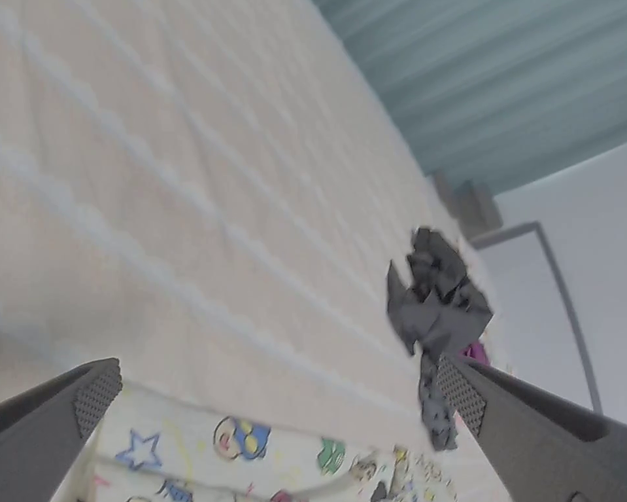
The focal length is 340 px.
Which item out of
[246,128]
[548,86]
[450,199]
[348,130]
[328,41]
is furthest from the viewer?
[450,199]

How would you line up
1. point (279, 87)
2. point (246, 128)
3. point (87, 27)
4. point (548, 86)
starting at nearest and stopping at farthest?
point (87, 27) < point (246, 128) < point (279, 87) < point (548, 86)

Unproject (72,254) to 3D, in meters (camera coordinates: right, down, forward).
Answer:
(-0.138, 0.006, 0.168)

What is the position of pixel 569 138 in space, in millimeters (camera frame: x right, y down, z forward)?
(1472, -578, 1619)

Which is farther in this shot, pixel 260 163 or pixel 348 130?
pixel 348 130

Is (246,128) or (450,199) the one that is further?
(450,199)

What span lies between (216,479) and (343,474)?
18.0cm

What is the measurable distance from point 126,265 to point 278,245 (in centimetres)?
17.3

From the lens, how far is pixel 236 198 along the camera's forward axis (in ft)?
1.023

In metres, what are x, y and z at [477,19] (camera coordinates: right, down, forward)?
(0.707, -0.918, 1.134)

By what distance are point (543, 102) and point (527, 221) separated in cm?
68.5

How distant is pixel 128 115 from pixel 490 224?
2.074 m

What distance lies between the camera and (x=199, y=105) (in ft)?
0.981

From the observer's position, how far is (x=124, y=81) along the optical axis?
226mm

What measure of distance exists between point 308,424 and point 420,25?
56.94 inches

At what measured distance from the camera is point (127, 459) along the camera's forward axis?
139 millimetres

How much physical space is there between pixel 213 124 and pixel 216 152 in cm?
3.4

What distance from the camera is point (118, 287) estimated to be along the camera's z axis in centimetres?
18.8

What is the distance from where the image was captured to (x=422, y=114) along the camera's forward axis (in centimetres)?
156.8

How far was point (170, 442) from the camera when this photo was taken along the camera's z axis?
168 mm

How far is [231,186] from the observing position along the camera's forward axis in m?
0.311

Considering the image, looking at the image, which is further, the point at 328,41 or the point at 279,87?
the point at 328,41

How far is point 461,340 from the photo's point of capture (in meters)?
0.632
